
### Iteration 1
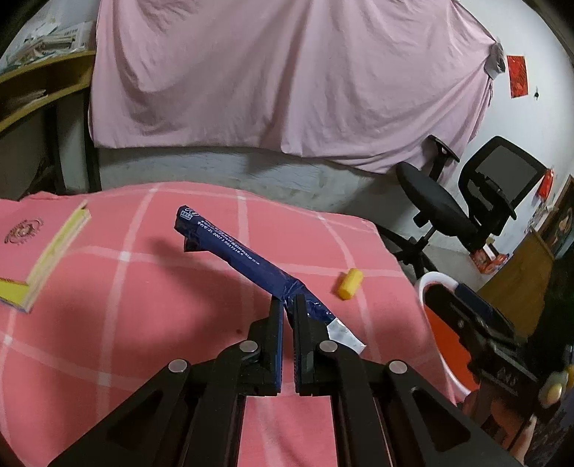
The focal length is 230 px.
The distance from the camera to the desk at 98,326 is 11 centimeters.
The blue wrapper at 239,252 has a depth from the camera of 13 centimeters.

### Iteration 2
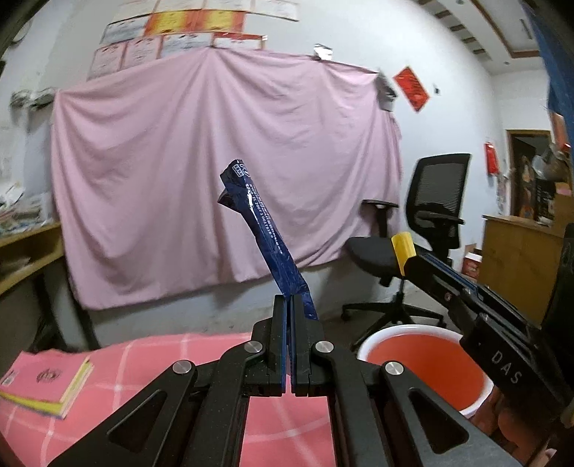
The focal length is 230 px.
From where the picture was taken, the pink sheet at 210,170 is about 90 centimeters away.
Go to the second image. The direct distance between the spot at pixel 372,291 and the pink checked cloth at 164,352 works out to 132 centimeters.
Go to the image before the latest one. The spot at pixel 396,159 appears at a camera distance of 100 centimeters.
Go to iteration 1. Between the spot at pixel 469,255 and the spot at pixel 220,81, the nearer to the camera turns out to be the spot at pixel 220,81.
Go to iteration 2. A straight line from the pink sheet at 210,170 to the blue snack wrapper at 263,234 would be 87 centimeters long.
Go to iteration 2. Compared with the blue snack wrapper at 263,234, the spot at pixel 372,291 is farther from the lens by 123 centimeters.
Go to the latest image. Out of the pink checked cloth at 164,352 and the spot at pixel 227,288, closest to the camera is the pink checked cloth at 164,352.
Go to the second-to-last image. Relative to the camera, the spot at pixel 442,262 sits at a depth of 146 centimeters.
